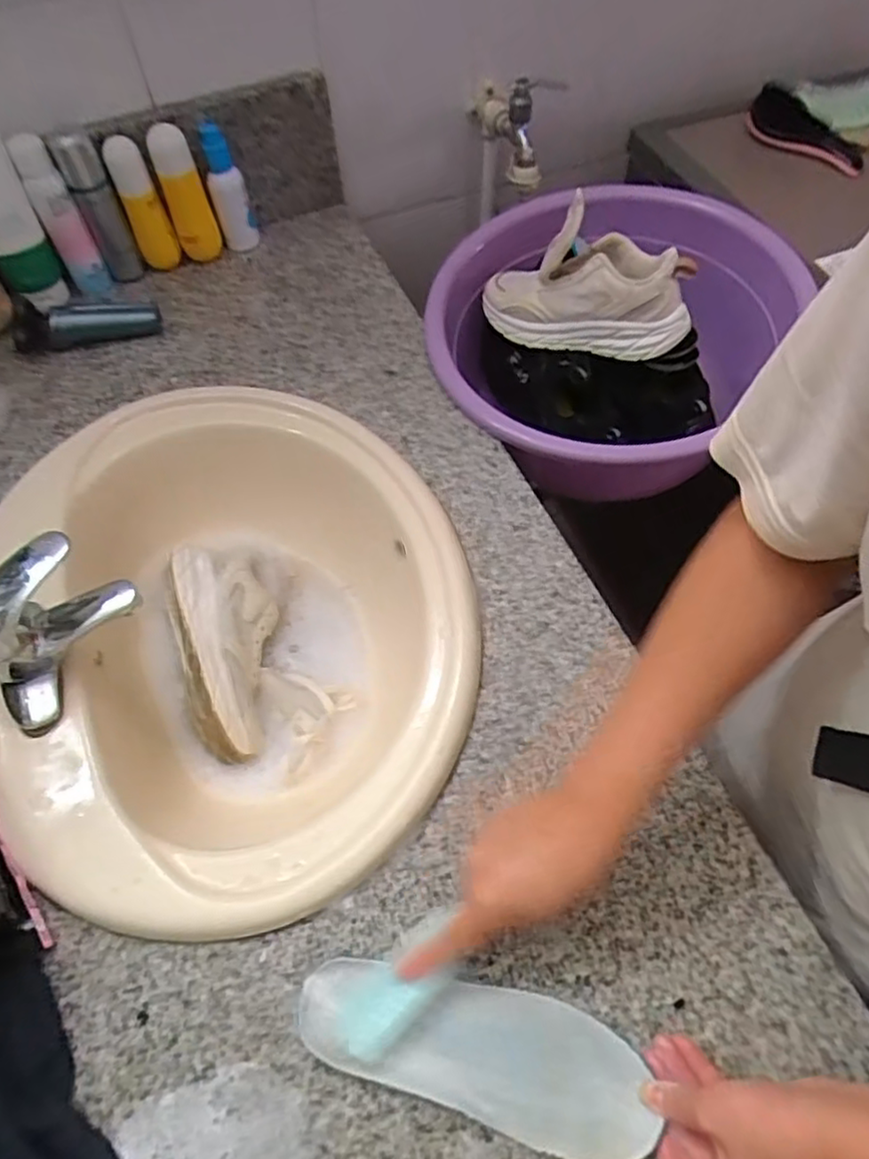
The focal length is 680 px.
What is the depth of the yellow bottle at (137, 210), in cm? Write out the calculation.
Edges: (113, 135), (168, 271)
Real size ~ 17.3 cm
Size in pixels = sqrt((168 - 113)**2 + (271 - 135)**2) = 147 px
Distance = focal length * real size / size in pixels = 680 * 17.3 / 147 = 80.0 cm
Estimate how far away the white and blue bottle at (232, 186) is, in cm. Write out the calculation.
Edges: (206, 119), (246, 252)
Real size ~ 17.1 cm
Size in pixels = sqrt((246 - 206)**2 + (252 - 119)**2) = 139 px
Distance = focal length * real size / size in pixels = 680 * 17.1 / 139 = 83.7 cm
